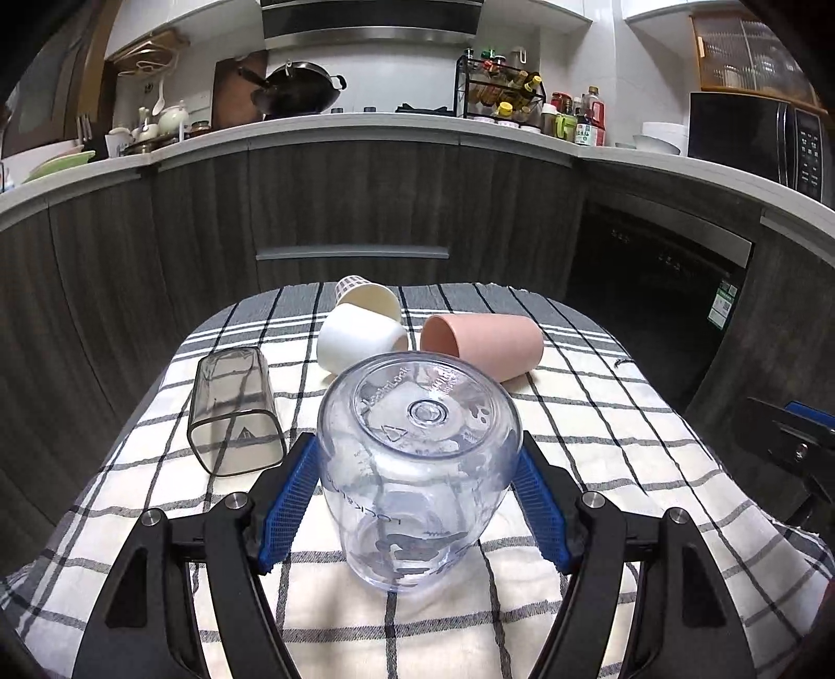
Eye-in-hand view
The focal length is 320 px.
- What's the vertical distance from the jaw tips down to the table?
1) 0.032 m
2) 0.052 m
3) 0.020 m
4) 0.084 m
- 4
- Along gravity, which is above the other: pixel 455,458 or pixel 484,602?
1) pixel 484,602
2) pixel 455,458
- 2
